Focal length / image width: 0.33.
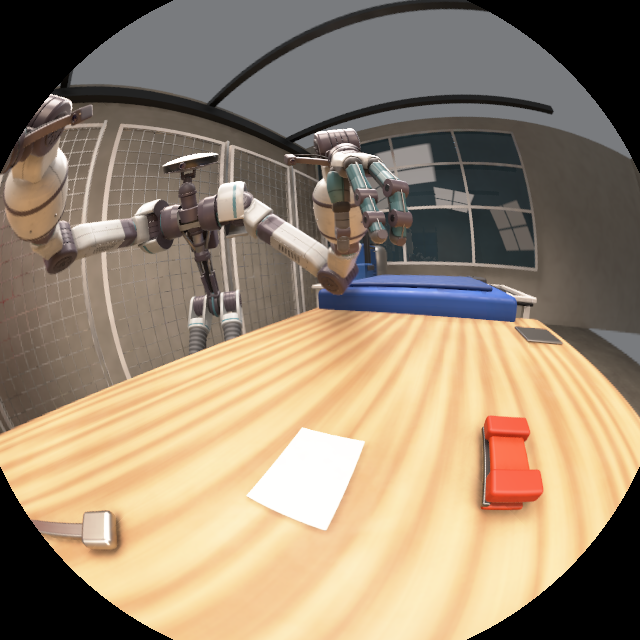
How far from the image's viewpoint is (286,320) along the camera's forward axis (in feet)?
2.341

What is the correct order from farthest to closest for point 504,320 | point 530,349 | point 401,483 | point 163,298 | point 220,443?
1. point 163,298
2. point 504,320
3. point 530,349
4. point 220,443
5. point 401,483

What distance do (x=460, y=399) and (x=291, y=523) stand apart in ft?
0.780

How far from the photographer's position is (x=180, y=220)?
65.0 centimetres

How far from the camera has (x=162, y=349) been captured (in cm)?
207.5

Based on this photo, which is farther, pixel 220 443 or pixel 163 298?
pixel 163 298

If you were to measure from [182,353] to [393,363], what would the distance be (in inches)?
108.69

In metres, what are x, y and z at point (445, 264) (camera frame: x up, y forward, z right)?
(0.946, 3.097, 2.140)

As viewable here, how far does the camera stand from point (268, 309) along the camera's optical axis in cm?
361.7

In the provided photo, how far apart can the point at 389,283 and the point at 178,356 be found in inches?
103.49

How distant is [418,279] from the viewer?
0.867 m

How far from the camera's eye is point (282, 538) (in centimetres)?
8.9

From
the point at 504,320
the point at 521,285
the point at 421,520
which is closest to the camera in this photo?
the point at 421,520

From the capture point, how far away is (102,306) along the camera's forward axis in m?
1.397

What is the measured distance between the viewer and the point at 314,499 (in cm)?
12.2

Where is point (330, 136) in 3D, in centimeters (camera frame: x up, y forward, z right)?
(34.9, 29.7, 2.0)

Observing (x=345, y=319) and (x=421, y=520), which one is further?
(x=345, y=319)

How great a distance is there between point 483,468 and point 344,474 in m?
0.122

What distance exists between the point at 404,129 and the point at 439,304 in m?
4.469

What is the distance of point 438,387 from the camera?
0.255 meters

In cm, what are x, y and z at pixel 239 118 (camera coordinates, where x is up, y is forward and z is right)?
(336.8, 221.2, -134.5)

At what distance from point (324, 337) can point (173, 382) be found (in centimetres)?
35.0

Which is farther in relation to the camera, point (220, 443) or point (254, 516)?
point (220, 443)
